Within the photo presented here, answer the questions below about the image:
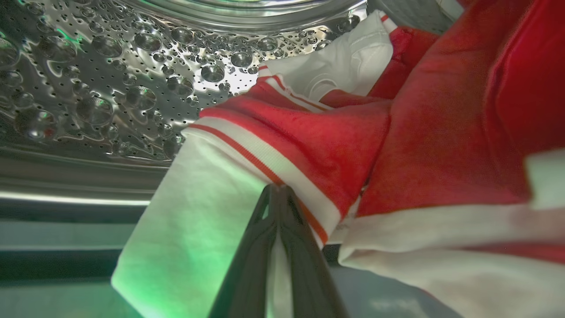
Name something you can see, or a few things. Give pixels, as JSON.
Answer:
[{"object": "perforated steel drum", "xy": [111, 88]}]

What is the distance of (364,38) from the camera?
16.1cm

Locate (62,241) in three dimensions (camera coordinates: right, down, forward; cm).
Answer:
(-7.7, 2.9, 7.3)

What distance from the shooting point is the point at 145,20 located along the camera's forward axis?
228 mm

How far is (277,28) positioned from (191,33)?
103mm

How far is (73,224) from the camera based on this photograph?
77 millimetres

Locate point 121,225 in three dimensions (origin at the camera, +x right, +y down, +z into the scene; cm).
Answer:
(-6.4, 2.7, 8.6)

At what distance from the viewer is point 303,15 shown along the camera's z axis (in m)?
0.261

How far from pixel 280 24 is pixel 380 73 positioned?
0.551 ft

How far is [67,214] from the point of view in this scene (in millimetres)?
77

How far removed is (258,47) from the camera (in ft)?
0.831

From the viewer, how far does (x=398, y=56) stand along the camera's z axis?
0.527 ft

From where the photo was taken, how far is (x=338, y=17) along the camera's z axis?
0.823ft

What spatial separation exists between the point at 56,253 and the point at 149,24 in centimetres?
25.1

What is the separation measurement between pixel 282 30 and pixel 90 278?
286 millimetres
